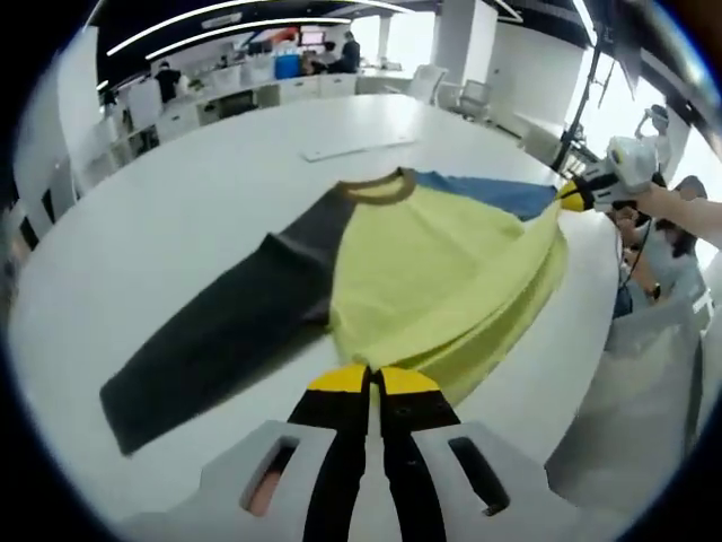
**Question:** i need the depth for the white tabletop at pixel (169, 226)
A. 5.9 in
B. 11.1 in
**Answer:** B

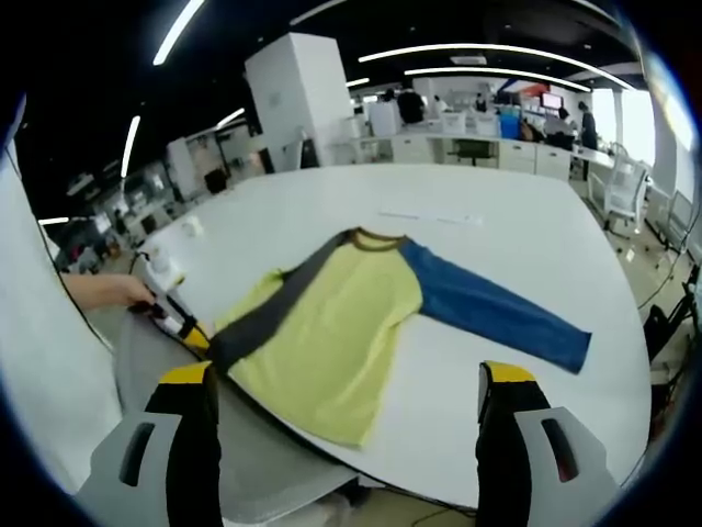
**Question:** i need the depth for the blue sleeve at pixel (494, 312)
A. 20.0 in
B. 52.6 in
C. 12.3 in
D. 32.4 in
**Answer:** C

